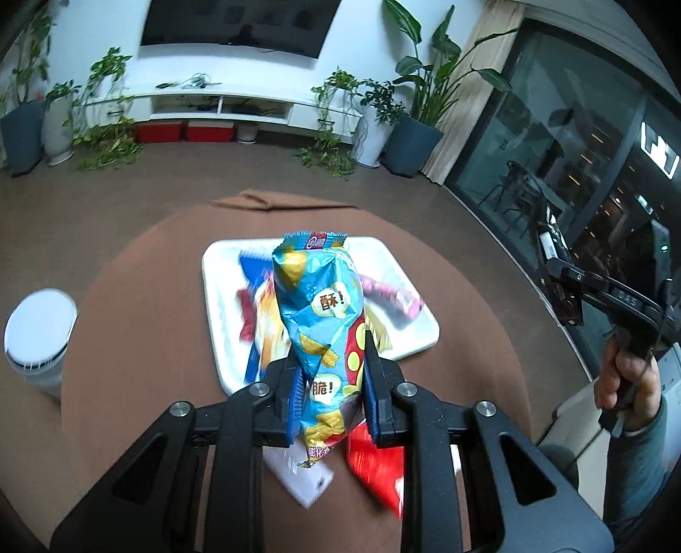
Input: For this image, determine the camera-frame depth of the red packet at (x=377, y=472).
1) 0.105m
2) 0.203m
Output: 2)
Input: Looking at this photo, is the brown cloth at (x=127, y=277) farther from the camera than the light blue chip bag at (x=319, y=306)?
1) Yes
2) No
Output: 1)
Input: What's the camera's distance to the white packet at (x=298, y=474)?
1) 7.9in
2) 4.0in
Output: 1)
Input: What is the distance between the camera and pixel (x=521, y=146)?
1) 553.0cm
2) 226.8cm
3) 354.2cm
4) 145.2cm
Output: 2)
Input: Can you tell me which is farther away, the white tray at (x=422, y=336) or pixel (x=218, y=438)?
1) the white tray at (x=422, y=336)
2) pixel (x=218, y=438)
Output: 1)
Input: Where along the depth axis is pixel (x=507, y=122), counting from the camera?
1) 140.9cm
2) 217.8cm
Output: 2)
